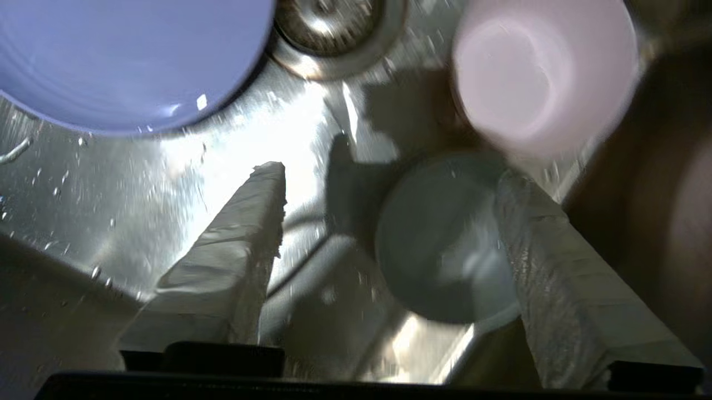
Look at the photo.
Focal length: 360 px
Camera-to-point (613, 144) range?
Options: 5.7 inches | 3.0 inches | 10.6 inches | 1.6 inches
10.6 inches
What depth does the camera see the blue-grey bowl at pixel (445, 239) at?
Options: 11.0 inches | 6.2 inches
11.0 inches
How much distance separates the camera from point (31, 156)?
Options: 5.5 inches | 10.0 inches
10.0 inches
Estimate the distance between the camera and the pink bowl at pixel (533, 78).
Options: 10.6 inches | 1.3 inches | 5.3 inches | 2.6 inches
10.6 inches
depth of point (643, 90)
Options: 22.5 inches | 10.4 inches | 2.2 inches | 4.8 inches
10.4 inches
